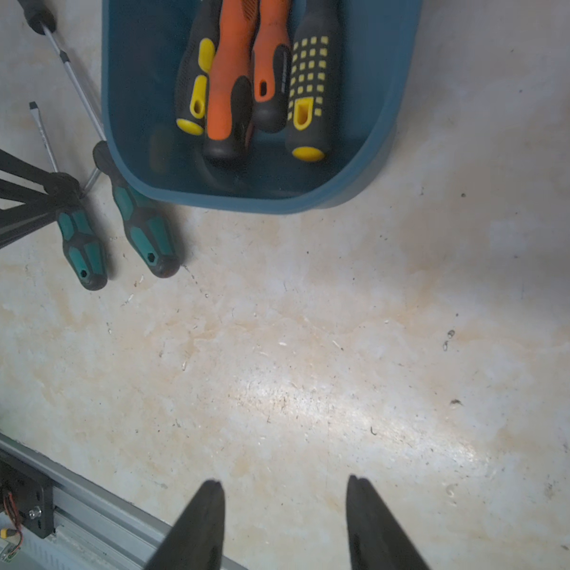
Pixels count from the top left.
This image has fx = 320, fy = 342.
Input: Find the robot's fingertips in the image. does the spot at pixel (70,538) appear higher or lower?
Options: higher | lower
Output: lower
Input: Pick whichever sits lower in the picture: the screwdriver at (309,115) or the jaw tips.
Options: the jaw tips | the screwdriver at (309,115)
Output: the jaw tips
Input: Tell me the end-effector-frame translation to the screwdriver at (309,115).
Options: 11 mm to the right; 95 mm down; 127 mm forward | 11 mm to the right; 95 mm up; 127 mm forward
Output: 11 mm to the right; 95 mm up; 127 mm forward
